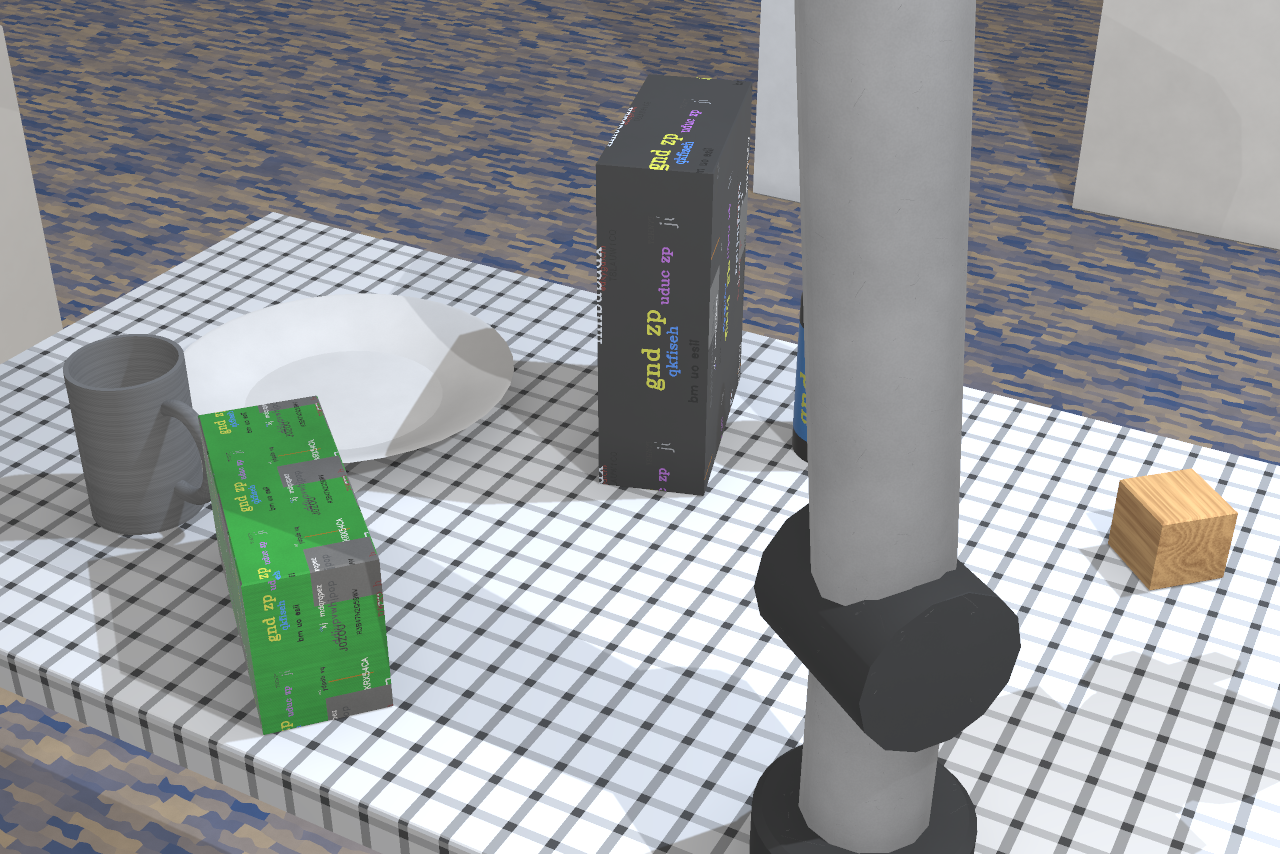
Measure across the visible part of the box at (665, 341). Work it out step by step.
Physical size ≈ 25.6 cm
Edges: (659, 490), (676, 76)
Size in pixels = √((676 − 659)² + (490 − 76)²) = 414 px
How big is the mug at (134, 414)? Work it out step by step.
Physical size ≈ 11.9 cm
Edges: (118, 335), (158, 531)
Size in pixels = √((158 − 118)² + (531 − 335)²) = 200 px
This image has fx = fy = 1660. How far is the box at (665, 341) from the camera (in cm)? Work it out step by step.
Depth = focal length × physical size / size in pixels = 1660 × 25.6 / 414 = 102.6 cm
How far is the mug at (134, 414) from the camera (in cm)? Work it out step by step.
Depth = focal length × physical size / size in pixels = 1660 × 11.9 / 200 = 98.8 cm
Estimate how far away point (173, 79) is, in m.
3.658
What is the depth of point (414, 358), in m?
1.152
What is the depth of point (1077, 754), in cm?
82.1
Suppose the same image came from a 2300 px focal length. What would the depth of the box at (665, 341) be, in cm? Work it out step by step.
Depth = focal length × physical size / size in pixels = 2300 × 25.6 / 414 = 142.2 cm
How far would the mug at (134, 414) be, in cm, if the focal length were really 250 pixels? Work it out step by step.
Depth = focal length × physical size / size in pixels = 250 × 11.9 / 200 = 14.9 cm
